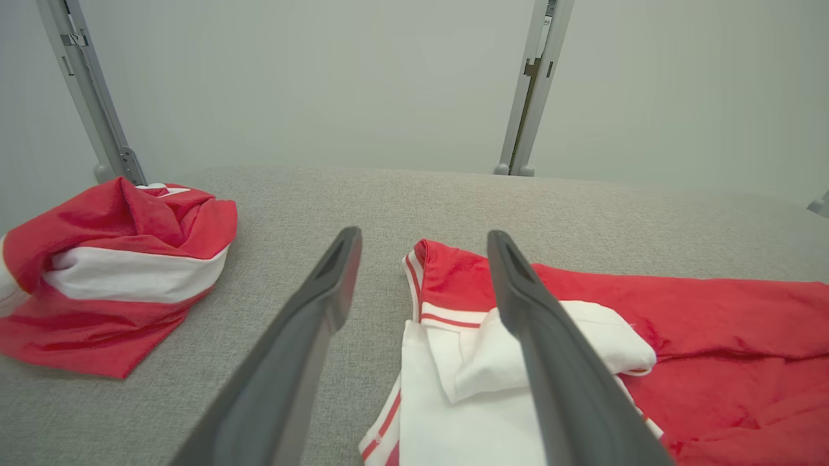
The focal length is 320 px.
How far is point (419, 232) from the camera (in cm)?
32.3
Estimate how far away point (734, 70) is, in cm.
73.5
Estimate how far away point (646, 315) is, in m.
0.232
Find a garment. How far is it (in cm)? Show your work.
Position in the image: (113, 261)
Edge pixels: (97, 373), (126, 179)
Apparent size = √((126 - 97)² + (373 - 179)²) = 196 px
Physical size ≈ 12.3 cm
Depth = focal length × physical size / apparent size = 320 × 12.3 / 196 = 20.1 cm
